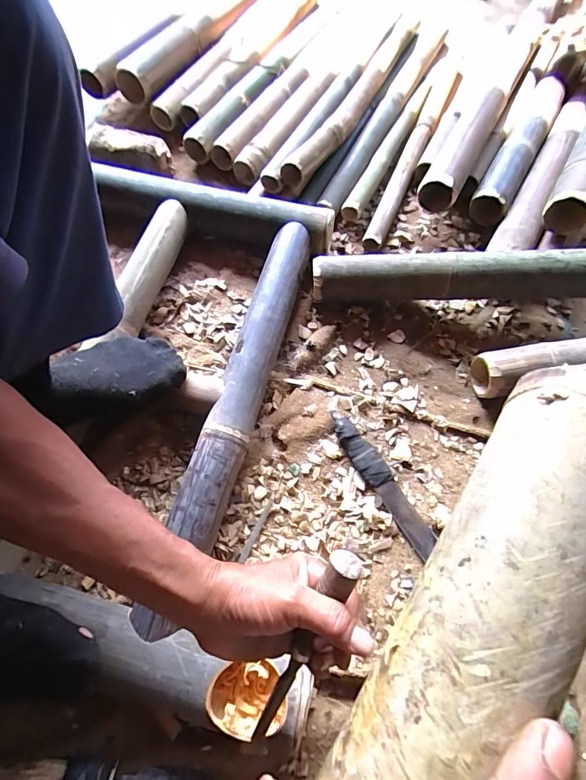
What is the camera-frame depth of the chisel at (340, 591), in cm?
33.4
